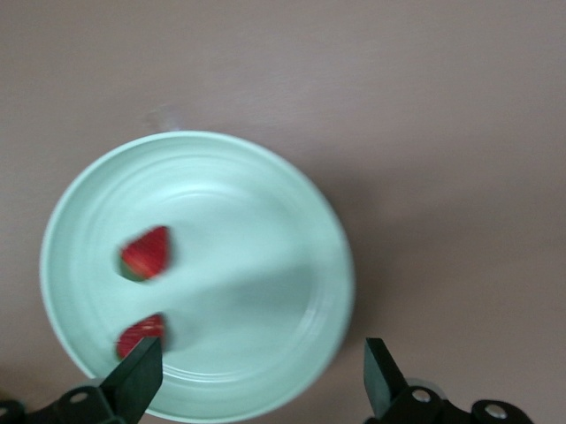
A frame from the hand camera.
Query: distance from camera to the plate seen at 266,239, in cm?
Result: 23.0 cm
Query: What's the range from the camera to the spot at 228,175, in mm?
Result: 220 mm
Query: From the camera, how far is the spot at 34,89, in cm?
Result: 22.2 cm
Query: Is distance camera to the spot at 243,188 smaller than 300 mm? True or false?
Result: true
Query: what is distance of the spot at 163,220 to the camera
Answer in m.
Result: 0.229 m
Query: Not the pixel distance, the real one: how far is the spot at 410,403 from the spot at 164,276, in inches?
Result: 7.2 in
